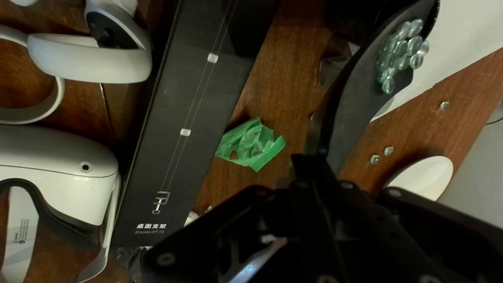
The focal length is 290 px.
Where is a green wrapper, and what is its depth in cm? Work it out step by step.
Pixel: (251, 146)
Edge pixels: (236, 164), (265, 126)
Apparent size = sqrt((265 - 236)^2 + (164 - 126)^2) = 48 px
Physical size ≈ 6.9 cm
Distance from the camera = focal length * physical size / apparent size = 290 * 6.9 / 48 = 41.7 cm
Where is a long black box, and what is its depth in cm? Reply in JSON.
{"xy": [188, 118], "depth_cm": 30.4}
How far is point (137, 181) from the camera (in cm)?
32.5
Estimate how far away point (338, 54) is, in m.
0.406
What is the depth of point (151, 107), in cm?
28.5
